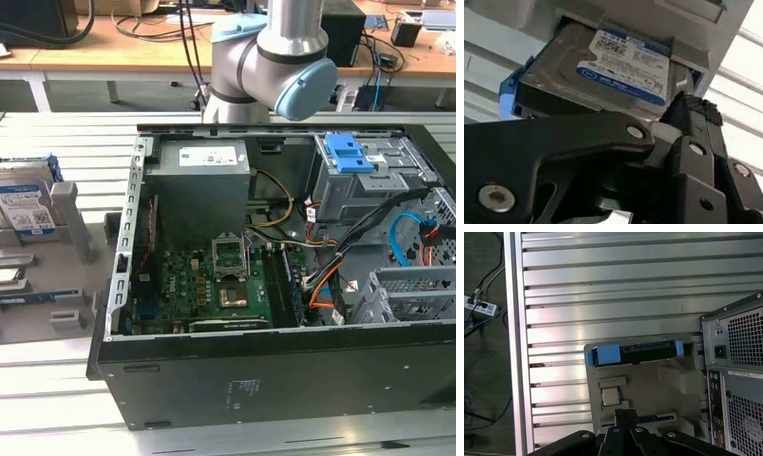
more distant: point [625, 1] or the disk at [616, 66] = point [625, 1]
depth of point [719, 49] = 13.8 in
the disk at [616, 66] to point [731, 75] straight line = 5.4 in
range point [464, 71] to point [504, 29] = 2.4 in
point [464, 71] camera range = 16.1 in
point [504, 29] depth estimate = 15.1 in
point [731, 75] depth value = 14.5 in
